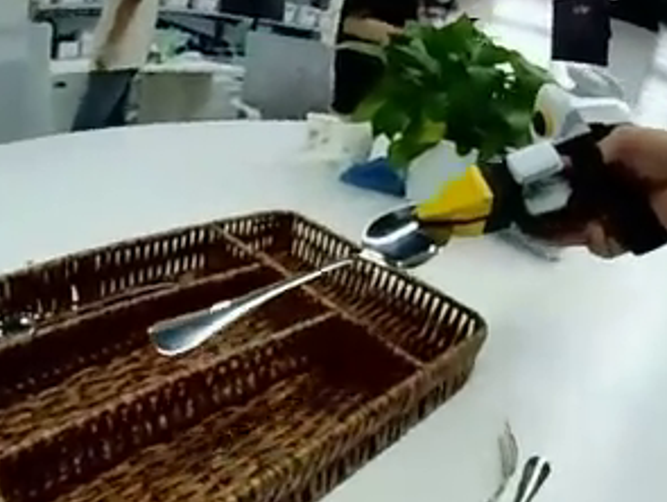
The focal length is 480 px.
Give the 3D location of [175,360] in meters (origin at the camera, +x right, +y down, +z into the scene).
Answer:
(-0.113, 0.074, 0.317)

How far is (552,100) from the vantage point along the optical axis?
317 millimetres

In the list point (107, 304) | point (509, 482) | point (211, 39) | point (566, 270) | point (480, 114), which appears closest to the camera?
point (509, 482)

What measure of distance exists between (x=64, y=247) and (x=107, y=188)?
191 mm

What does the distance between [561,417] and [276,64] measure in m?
1.97

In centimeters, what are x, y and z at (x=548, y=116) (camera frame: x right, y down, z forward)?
(15.7, -10.7, 32.5)

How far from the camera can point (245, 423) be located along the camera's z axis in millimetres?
278

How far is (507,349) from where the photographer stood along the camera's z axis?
43.0 centimetres

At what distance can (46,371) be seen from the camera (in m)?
0.27

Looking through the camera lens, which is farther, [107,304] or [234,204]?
[234,204]

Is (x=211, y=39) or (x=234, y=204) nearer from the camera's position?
(x=234, y=204)

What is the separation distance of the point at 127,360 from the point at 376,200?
532mm

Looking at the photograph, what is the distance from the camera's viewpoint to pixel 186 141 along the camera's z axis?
911 millimetres

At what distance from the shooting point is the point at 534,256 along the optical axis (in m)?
0.69

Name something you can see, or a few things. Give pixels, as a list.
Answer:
- spoon (279, 290)

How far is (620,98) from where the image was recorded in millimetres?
307

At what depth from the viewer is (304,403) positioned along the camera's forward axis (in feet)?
1.00

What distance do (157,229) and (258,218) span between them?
13.5cm
